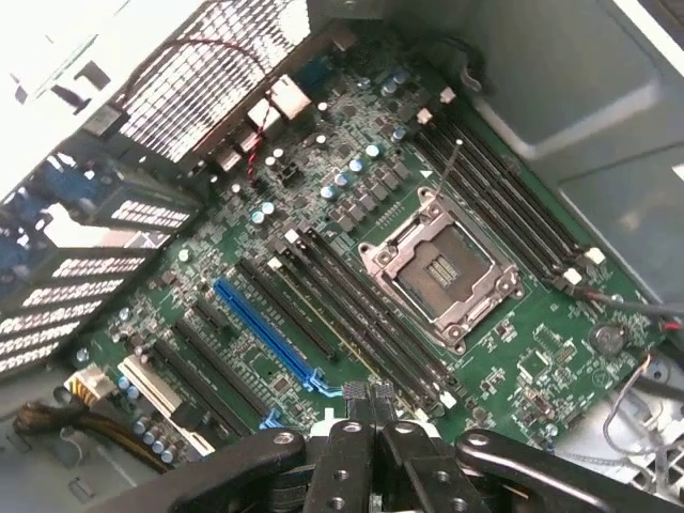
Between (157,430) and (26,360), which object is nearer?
(26,360)

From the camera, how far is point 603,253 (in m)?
0.291

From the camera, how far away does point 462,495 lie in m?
0.074

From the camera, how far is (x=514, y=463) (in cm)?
8.9

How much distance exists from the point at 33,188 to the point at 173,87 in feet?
0.239

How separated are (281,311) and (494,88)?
0.198 m

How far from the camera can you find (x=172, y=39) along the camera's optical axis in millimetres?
143

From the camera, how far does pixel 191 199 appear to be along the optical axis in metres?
0.273

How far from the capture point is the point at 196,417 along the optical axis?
0.906 feet

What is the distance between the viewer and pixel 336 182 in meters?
0.281

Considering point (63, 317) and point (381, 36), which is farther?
point (381, 36)

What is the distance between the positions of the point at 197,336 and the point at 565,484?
0.826 feet

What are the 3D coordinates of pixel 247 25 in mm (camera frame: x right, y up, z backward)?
(-44, 111, -196)

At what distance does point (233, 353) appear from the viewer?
0.958 ft

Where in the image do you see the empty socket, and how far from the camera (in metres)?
(440, 274), 0.288 metres

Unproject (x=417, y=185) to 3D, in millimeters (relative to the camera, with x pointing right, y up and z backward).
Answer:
(52, 52, -289)

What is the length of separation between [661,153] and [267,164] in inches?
8.38
